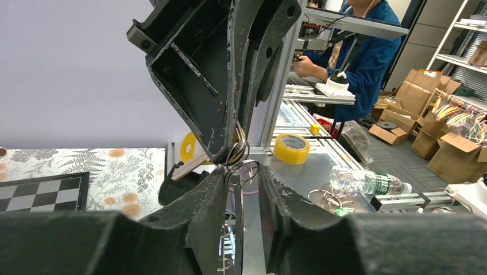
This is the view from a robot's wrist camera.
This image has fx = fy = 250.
Q1. Would a person carrying the bottle over to the tape roll have to move it toward the right or the left side of the photo?
A1. left

Q2. Quick one: the tape roll narrower than 66mm? Write 1 for yes and 0 for no.
A2. 0

